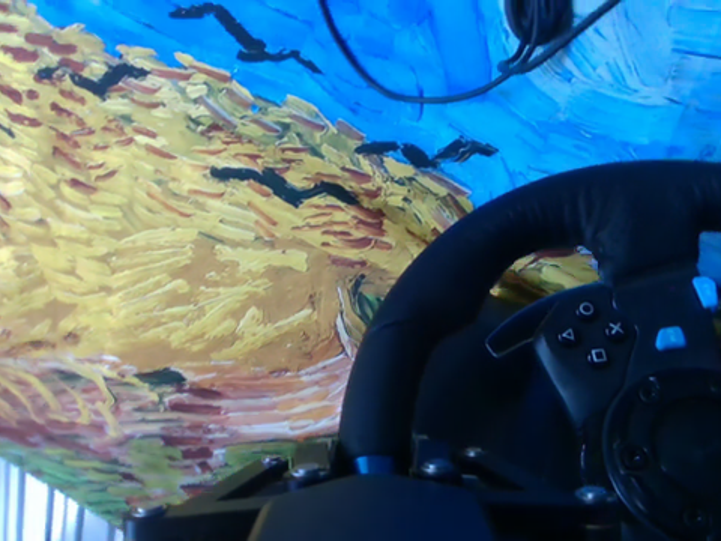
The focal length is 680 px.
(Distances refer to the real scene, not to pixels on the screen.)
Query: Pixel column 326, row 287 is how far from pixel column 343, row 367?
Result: Approximately 6.2 cm.
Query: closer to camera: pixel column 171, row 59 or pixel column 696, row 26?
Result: Pixel column 696, row 26.
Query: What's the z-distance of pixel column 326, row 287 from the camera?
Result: Approximately 48.5 cm.
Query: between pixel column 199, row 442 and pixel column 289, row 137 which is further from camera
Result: Pixel column 199, row 442.
